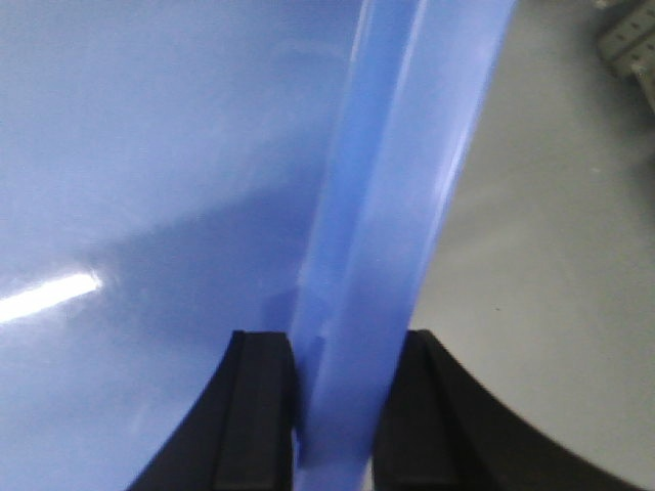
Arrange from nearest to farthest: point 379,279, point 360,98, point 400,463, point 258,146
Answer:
point 400,463, point 379,279, point 360,98, point 258,146

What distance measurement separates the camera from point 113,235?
16.5 cm

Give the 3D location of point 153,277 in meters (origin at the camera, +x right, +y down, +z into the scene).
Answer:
(-0.058, 0.016, 0.169)

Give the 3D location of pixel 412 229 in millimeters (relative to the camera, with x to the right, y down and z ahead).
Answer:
(16, 0, 94)

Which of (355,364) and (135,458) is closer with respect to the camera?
(355,364)

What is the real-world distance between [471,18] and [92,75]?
0.125 metres

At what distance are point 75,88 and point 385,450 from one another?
14.3cm

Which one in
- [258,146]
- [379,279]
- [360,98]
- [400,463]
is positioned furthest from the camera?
[258,146]

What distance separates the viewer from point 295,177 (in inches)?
6.71

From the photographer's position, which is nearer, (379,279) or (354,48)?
(379,279)

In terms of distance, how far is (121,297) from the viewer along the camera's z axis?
0.550 feet

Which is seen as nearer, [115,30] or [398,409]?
[398,409]

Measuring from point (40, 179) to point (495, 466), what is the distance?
0.505ft

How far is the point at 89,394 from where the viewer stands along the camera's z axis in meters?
0.172

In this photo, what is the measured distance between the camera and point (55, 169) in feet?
0.529

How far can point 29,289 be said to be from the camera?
162 mm

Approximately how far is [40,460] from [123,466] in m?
0.027

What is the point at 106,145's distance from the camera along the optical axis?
0.534ft

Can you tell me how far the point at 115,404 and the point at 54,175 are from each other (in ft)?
0.259

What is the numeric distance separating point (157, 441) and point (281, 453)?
0.123m

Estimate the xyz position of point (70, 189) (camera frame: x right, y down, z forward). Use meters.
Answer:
(-0.081, -0.012, 0.162)

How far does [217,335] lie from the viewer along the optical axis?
176mm

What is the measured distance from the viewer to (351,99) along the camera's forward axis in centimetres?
15.7
